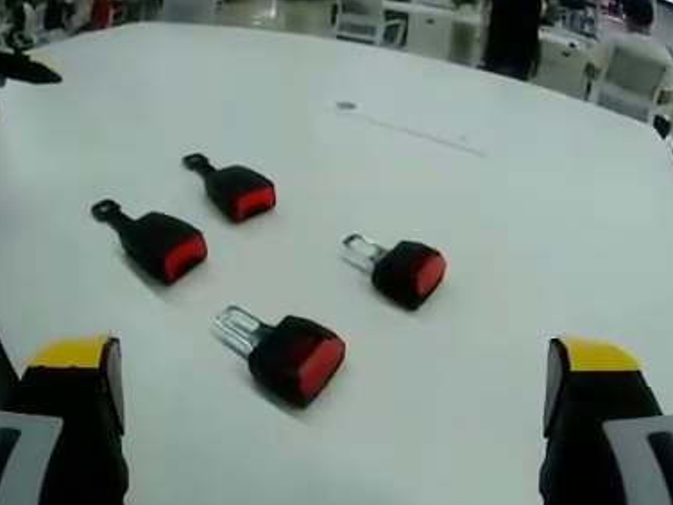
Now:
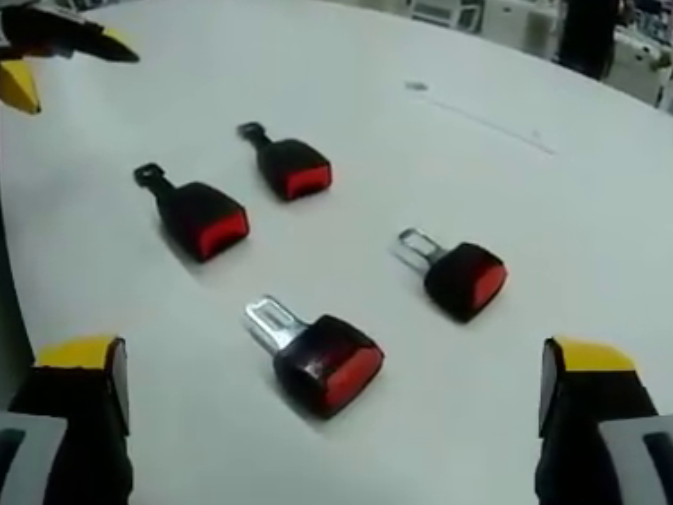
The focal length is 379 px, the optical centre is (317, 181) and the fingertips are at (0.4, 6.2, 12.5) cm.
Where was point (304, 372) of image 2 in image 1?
[276, 367]
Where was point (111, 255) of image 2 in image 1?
[82, 285]
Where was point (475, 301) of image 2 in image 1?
[419, 291]
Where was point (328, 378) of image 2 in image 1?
[299, 369]
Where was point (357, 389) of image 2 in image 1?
[326, 376]
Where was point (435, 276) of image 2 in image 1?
[381, 274]
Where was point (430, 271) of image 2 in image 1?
[375, 269]
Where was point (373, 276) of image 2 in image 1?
[324, 280]
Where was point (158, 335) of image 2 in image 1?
[137, 353]
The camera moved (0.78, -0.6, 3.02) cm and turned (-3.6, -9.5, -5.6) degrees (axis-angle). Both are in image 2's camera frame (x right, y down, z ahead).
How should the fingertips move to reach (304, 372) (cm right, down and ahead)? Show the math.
Same point in image 1: (276, 367)
Lens distortion: large, but it has little effect on this depth
Corrected for the turn = (276, 367) rotated by (3.6, 9.5, 5.6) degrees = (323, 335)
Parallax in y = 335 - 372 = -37 px
Pixels from centre = 335 - 181 = 154 px
Depth = (focal length * move down - pixels from centre * move ahead) / parallax = (379 * (-0.6) - 154 * 3.02) / (-37) = (-227.4 - 465.08) / (-37) = -692.48 / (-37) = 18.7 cm
Right of the camera ≈ -0.7 cm
Down from the camera ≈ 10.4 cm
From the fingertips = (right, down, depth) - fingertips = (-0.7, 10.4, 18.7) - (0.4, 6.2, 12.5) = (-1.1, 4.2, 6.2) cm
Between the fingers? no
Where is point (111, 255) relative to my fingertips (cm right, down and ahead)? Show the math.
Same point in image 1: (82, 285)
Lens distortion: too large to triangulate
Estimated depth ≈ 27.7 cm
Right of the camera ≈ -17.0 cm
Down from the camera ≈ 6.1 cm
From the fingertips = (right, down, depth) - fingertips = (-17.0, 6.1, 27.7) - (0.4, 6.2, 12.5) = (-17.4, -0.1, 15.2) cm
Between the fingers? no
